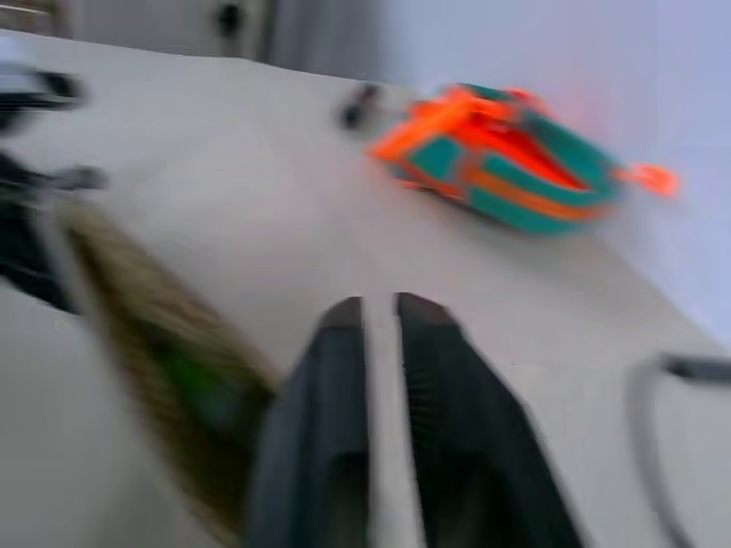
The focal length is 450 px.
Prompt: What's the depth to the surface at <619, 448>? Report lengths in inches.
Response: 13.6in

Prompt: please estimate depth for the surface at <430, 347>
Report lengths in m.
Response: 0.073m

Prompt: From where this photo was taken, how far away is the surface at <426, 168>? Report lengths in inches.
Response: 20.8in

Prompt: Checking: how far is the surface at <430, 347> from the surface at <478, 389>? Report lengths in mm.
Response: 10mm

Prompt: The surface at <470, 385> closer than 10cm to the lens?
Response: yes

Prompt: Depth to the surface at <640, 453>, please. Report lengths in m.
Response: 0.346m

